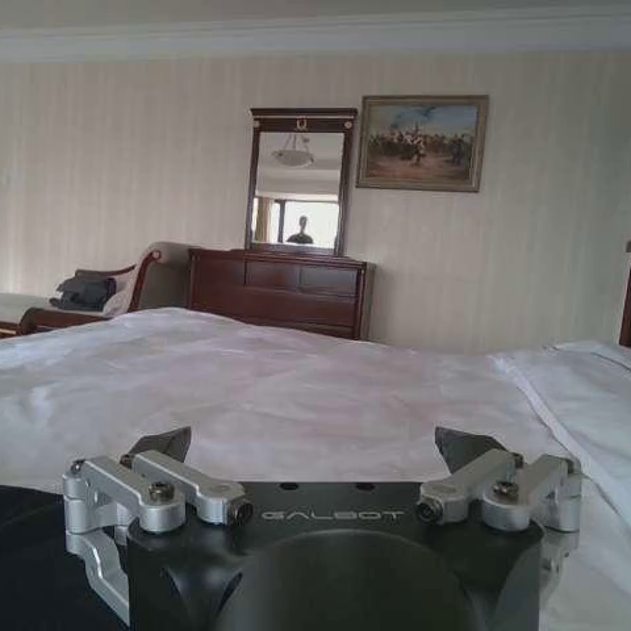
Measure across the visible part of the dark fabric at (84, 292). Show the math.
Physical size ≈ 38.5 cm
Edges: (58, 291), (114, 294)
Size in pixels = √((114 − 58)² + (294 − 291)²) = 56 px
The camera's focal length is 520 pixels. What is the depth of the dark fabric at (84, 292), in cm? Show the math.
Distance from the camera = focal length × physical size ÷ size in pixels = 520 × 38.5 ÷ 56 = 357.5 cm
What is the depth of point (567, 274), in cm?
322.9
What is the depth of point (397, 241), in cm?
349.1
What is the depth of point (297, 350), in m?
1.27
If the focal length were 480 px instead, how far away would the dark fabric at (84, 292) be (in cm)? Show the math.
Distance from the camera = focal length × physical size ÷ size in pixels = 480 × 38.5 ÷ 56 = 330.0 cm
